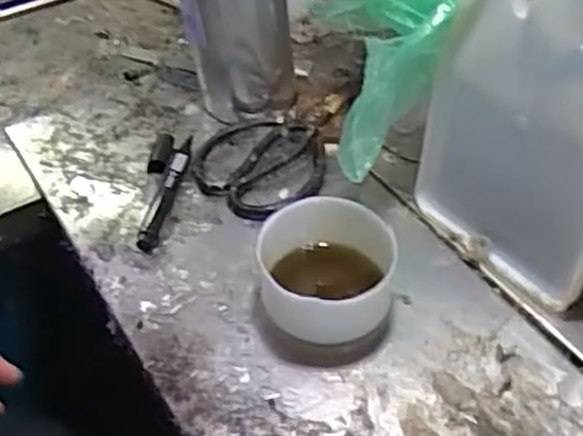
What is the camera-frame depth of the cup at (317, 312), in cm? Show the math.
Edges: (326, 196), (326, 346)
Physical size across the line of sight: about 10.2 cm
Size in pixels = 346 - 196 = 150 px
Focal length: about 740 px
Depth = focal length * physical size / size in pixels = 740 * 10.2 / 150 = 50.3 cm
